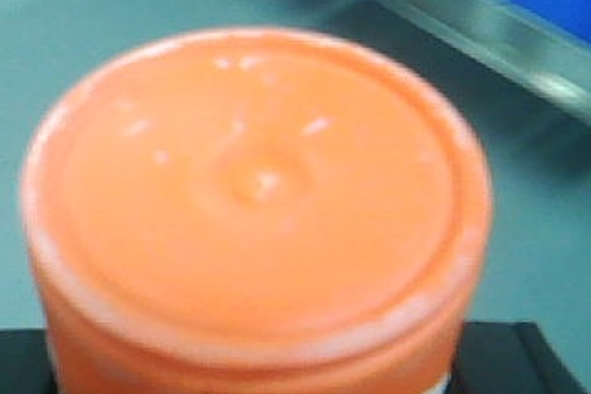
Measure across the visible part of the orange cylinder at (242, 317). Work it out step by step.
Actual span ≈ 4.1 cm
Edges: (46, 317), (464, 317)
Span in pixels = 464 - 46 = 418 px
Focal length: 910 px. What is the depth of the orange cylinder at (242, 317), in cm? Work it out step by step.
Distance = focal length * actual span / span in pixels = 910 * 4.1 / 418 = 8.9 cm
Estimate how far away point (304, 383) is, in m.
0.08
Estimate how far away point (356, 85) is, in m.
0.11
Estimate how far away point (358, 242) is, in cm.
8.9
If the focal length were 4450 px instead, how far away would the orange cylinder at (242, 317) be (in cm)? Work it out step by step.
Distance = focal length * actual span / span in pixels = 4450 * 4.1 / 418 = 43.6 cm
